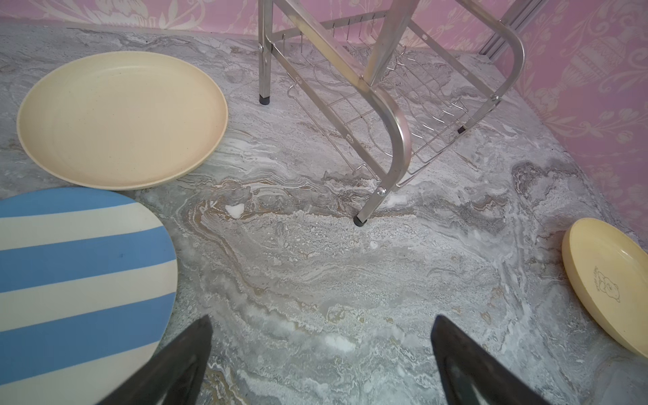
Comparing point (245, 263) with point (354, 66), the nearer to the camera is point (354, 66).
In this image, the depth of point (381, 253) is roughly 29.4 centimeters.
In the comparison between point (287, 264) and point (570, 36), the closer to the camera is point (287, 264).
